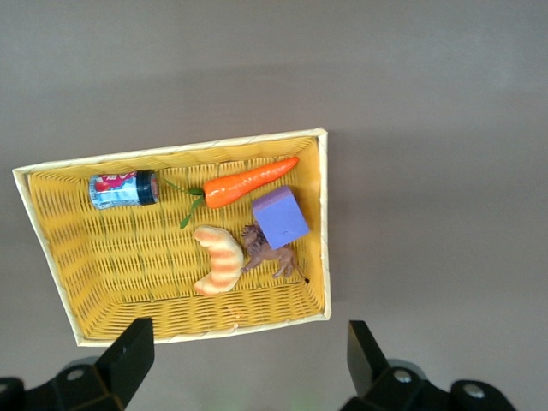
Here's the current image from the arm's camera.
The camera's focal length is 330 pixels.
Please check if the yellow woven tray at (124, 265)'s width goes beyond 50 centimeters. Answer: no
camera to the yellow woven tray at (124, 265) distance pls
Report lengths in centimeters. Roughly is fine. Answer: 52
